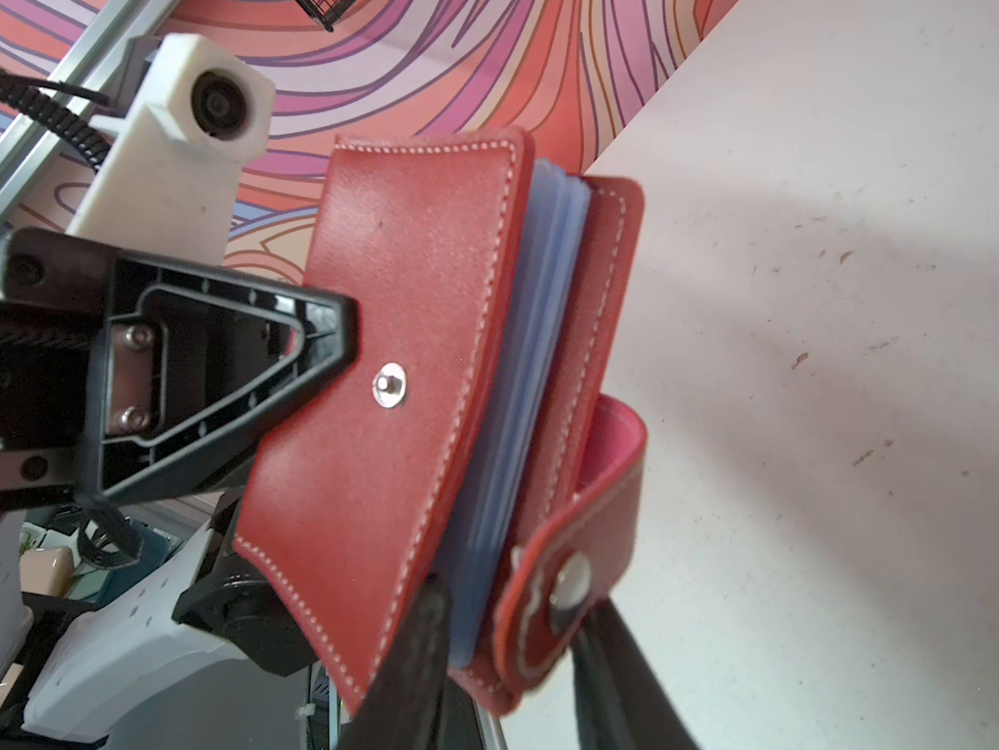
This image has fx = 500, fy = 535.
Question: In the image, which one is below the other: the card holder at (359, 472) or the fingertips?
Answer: The fingertips.

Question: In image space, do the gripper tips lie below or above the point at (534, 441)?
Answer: Below.

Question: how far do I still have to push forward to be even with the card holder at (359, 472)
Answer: 0.021 metres.

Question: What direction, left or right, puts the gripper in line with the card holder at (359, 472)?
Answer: Left.

